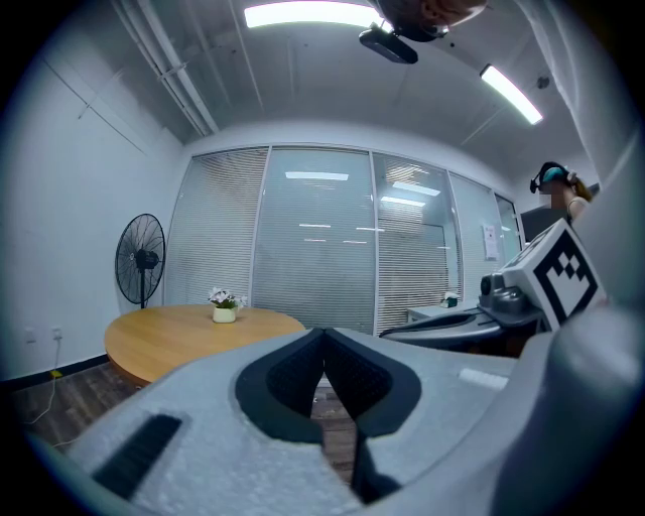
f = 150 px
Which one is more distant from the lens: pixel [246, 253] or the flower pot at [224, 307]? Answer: Pixel [246, 253].
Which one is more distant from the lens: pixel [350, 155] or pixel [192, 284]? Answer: Pixel [350, 155].
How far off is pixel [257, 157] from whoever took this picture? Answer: 1.41 m.
